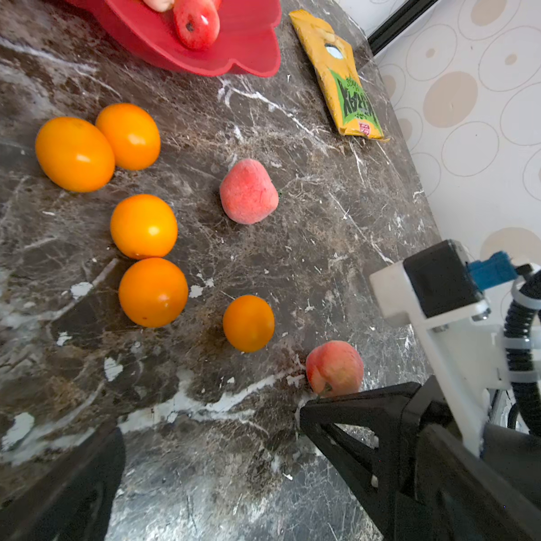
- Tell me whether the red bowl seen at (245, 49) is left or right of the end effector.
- left
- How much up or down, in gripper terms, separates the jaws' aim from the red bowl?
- 128 mm up
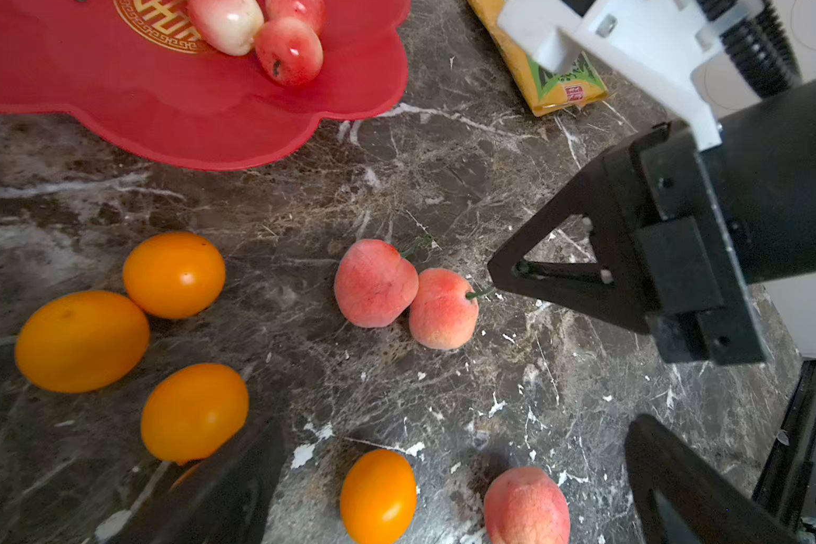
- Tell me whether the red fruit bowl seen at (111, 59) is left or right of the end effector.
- left
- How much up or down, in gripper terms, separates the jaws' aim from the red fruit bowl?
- 81 mm up
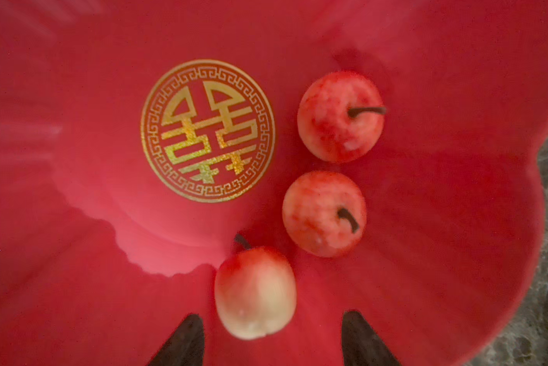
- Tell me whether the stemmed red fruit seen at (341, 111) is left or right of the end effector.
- right
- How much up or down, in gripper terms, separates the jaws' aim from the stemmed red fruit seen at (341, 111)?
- 65 mm up
